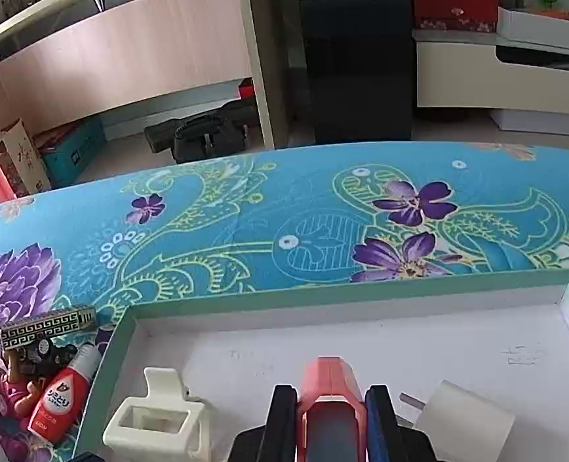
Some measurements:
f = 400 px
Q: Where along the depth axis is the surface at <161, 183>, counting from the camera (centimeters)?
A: 40.5 centimeters.
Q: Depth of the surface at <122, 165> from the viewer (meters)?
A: 1.493 meters.
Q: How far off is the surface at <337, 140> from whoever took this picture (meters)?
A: 1.295 meters.
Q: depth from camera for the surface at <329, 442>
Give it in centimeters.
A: 10.1 centimeters.
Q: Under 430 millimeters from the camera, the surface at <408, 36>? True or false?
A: False.
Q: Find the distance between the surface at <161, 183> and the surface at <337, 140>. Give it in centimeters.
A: 97.1 centimeters.
